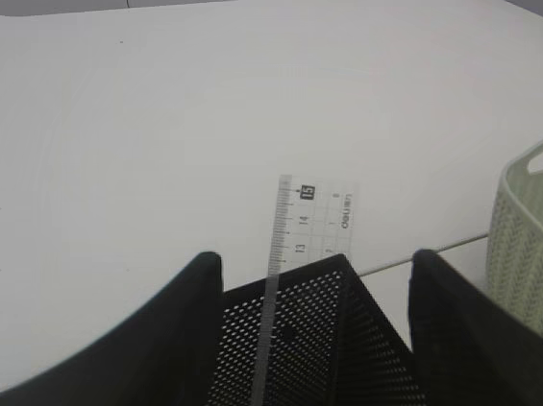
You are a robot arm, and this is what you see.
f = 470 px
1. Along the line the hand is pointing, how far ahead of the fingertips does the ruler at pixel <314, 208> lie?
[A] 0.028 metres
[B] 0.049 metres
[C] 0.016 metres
B
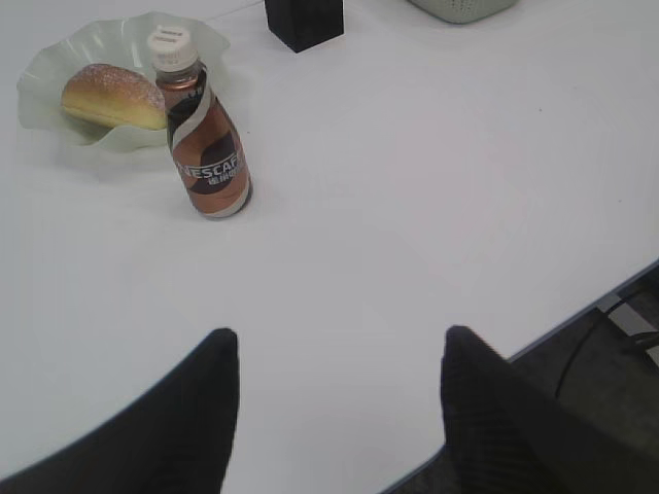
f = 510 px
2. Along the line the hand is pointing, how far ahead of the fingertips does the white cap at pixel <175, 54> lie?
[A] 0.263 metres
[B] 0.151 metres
A
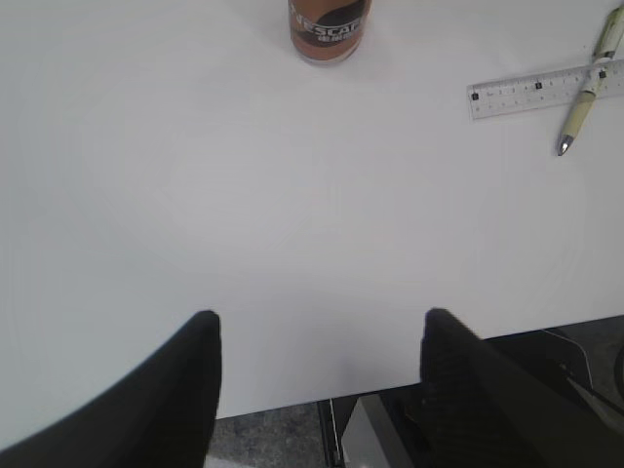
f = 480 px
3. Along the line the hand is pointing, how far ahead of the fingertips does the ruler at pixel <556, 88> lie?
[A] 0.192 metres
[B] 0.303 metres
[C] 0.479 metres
B
